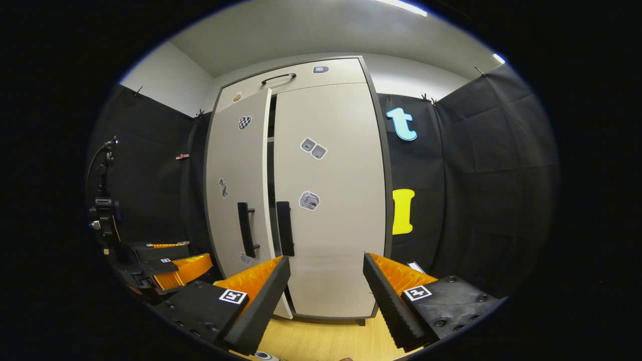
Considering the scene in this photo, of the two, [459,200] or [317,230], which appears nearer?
[317,230]

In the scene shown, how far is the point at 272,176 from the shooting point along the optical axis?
1.170 ft

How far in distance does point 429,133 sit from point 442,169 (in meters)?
0.295

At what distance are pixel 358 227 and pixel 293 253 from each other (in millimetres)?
156

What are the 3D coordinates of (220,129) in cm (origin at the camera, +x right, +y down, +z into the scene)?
(-27.5, -17.0, 35.3)

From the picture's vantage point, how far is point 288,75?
0.381 metres

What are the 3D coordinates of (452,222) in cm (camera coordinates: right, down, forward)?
(85.1, 28.0, 76.5)

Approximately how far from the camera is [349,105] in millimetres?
339

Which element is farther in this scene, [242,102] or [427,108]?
[427,108]

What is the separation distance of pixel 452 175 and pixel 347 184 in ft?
3.023

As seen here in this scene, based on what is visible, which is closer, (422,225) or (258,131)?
(258,131)

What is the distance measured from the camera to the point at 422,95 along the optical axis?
0.932 metres

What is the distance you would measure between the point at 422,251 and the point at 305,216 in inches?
39.08

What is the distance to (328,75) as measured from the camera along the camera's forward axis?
1.189 feet

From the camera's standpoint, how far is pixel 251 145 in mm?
284

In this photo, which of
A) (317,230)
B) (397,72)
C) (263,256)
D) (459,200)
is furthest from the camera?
(397,72)

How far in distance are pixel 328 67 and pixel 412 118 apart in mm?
819

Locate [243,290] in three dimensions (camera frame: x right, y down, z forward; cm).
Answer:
(-5.1, 7.8, 7.4)

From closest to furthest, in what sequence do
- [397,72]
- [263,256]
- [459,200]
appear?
1. [263,256]
2. [459,200]
3. [397,72]

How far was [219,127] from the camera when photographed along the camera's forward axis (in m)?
0.359

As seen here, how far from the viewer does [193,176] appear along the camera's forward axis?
85.5cm

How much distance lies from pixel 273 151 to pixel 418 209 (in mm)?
925

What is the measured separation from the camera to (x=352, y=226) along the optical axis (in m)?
0.331
